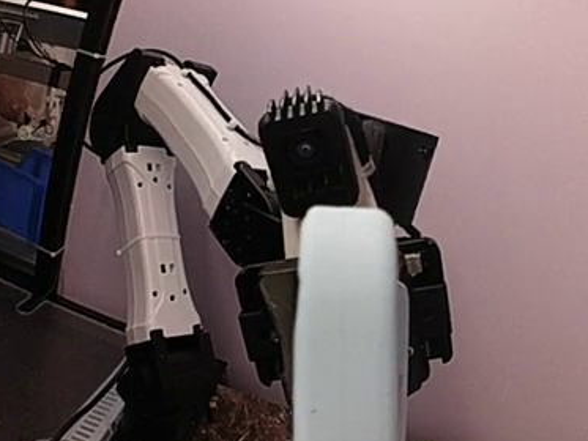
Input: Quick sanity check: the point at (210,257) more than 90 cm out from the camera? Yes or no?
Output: no
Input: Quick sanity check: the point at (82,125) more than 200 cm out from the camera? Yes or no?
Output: no
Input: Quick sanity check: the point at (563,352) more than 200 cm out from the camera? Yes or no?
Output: no
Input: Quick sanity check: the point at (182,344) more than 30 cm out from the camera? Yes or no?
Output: yes
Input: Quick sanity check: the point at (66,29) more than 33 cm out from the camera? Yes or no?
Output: yes
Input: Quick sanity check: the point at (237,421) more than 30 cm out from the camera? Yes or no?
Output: yes
